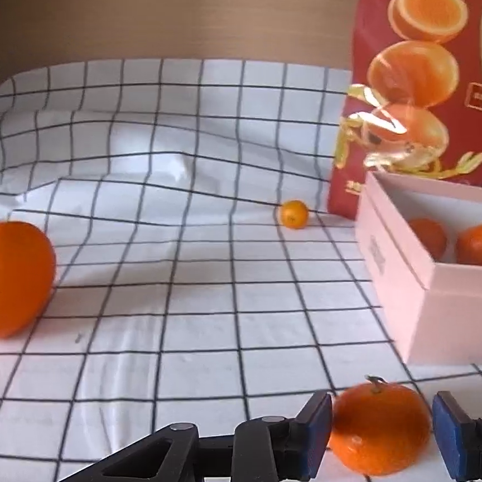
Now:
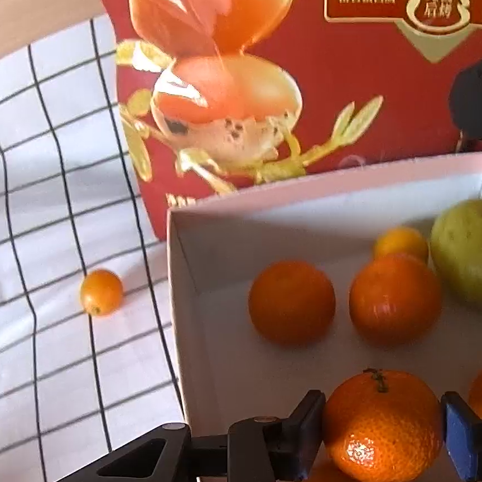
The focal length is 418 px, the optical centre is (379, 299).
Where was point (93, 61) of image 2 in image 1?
[320, 92]
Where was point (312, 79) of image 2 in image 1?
[453, 134]
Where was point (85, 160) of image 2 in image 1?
[291, 149]
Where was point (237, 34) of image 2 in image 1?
[425, 99]
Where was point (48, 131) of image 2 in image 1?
[275, 120]
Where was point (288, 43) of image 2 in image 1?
[446, 112]
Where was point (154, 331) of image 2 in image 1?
[328, 241]
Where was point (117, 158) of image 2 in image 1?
[312, 156]
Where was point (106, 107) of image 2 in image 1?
[316, 123]
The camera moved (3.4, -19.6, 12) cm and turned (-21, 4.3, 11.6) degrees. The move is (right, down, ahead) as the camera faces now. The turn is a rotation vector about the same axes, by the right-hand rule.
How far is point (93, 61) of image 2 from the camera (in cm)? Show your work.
In image 1: (320, 92)
Lens distortion: too large to triangulate
Depth ≈ 19.7 cm
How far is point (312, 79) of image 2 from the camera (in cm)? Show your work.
In image 1: (453, 134)
Lens distortion: too large to triangulate
Depth ≈ 19.0 cm
